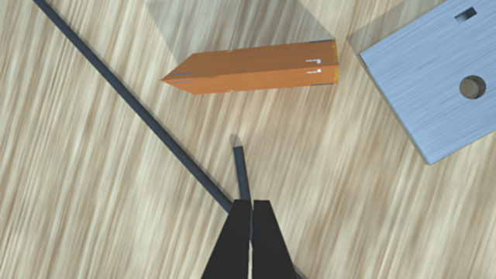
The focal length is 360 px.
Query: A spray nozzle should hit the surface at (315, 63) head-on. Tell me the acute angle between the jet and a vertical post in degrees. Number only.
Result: 59
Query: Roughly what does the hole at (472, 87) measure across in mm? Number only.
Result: 13
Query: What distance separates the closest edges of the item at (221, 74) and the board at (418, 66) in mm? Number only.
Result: 12
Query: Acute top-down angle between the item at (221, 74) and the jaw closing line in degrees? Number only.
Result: 4
